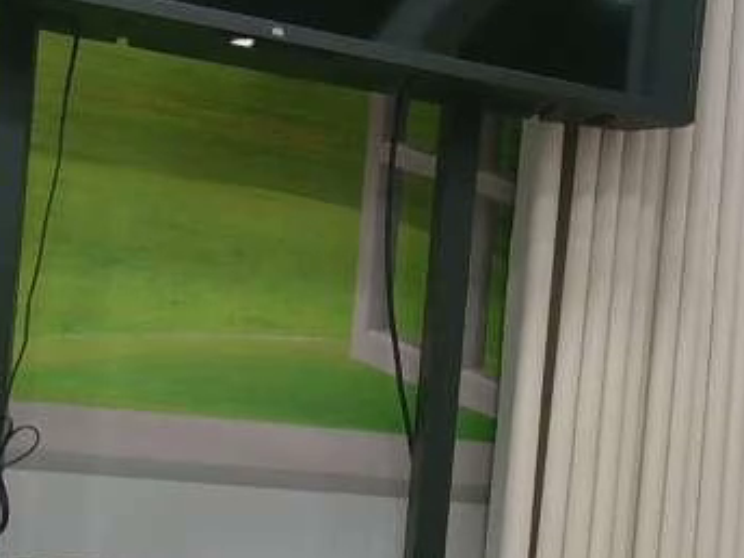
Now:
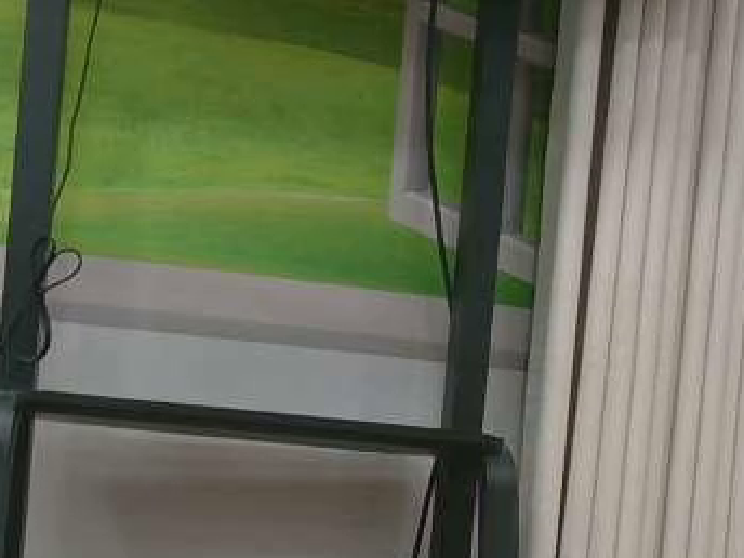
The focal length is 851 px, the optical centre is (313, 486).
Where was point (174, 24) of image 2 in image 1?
[134, 171]
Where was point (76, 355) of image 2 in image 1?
[39, 501]
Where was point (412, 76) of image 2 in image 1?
[373, 216]
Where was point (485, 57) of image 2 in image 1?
[444, 210]
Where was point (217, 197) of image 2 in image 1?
[178, 342]
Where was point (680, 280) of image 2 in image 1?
[637, 428]
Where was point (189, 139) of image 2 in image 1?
[150, 284]
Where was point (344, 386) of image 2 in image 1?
[307, 525]
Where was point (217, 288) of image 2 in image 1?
[179, 432]
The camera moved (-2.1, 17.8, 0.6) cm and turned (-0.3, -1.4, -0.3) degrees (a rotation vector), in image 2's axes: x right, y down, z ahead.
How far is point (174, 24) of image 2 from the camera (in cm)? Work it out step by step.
In image 1: (134, 171)
Lens distortion: small
With the camera's turn undone = (134, 171) rotated by (0.3, 1.4, 0.3) degrees = (157, 167)
Disparity in y = 167 - 24 = 143 px
Pixels from centre = 167 - 486 = -319 px
Depth = (focal length × move down - pixels from centre × move ahead) / disparity = (851 × 17.8 - (-319) × 0.6) / 143 = (15147.8 - (-191.4)) / 143 = 15339.2 / 143 = 107.3 cm
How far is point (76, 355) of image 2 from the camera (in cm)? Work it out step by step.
In image 1: (39, 501)
Lens distortion: small
With the camera's turn undone = (39, 501) rotated by (0.3, 1.4, 0.3) degrees = (62, 495)
Disparity in y = 495 - 355 = 140 px
Pixels from centre = 495 - 486 = 9 px
Depth = (focal length × move down - pixels from centre × move ahead) / disparity = (851 × 17.8 - 9 × 0.6) / 140 = (15147.8 - 5.4) / 140 = 15142.4 / 140 = 108.2 cm
